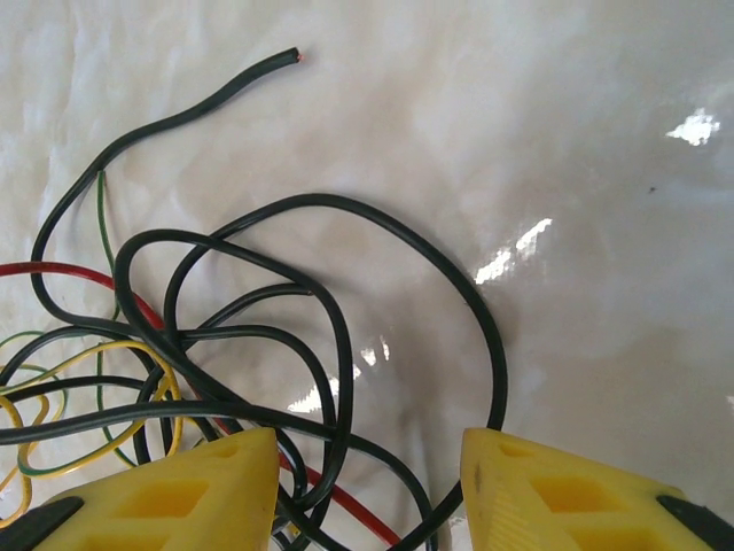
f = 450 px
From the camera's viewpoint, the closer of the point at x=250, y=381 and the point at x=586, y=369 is the point at x=586, y=369.
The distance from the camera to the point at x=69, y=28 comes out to 147mm.
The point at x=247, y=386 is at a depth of 137mm.
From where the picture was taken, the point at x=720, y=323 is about 82mm away.
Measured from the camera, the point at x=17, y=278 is 183mm away.
